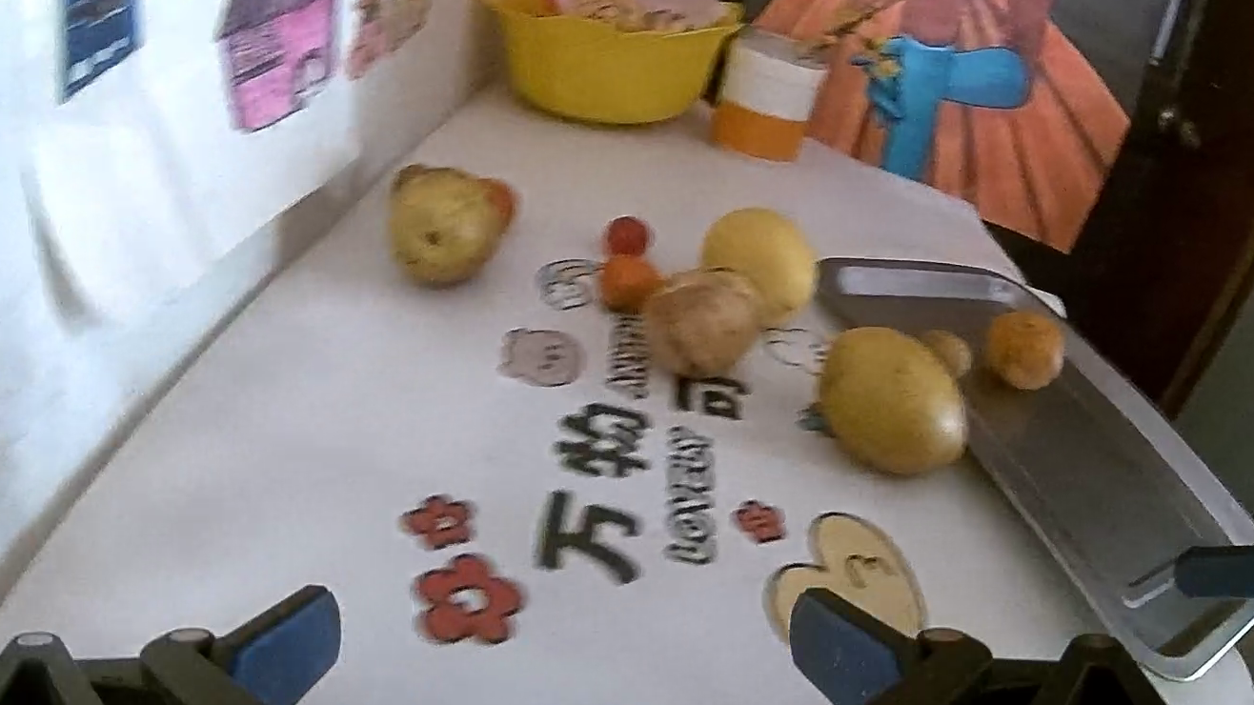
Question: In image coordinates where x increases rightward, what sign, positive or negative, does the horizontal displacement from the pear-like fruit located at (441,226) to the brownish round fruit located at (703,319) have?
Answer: positive

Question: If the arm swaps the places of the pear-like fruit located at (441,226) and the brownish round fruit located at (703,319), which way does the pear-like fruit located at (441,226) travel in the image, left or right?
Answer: right

